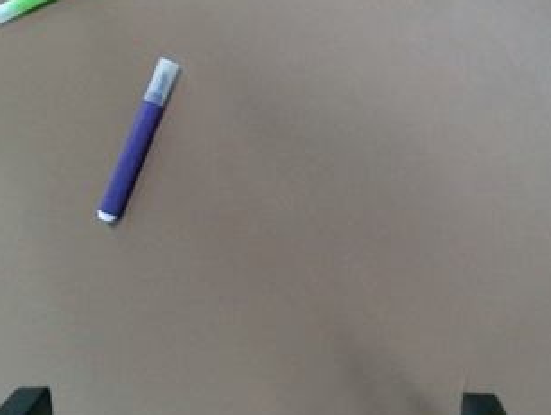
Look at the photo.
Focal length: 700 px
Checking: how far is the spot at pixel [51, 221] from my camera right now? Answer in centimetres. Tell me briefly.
58.1cm, roughly.
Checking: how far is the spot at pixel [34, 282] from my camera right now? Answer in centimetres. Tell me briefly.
57.7cm, roughly.
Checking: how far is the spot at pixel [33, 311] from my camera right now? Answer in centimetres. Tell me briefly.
57.1cm, roughly.
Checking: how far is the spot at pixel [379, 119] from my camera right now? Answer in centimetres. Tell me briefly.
43.9cm, roughly.
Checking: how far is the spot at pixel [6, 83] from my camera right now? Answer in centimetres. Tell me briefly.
64.6cm, roughly.
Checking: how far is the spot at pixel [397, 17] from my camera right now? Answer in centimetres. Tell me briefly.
44.5cm, roughly.
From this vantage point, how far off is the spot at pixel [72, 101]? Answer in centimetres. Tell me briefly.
Somewhere near 59.3cm.
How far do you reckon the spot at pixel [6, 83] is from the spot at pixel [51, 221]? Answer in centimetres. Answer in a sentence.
The distance is about 15.6cm.
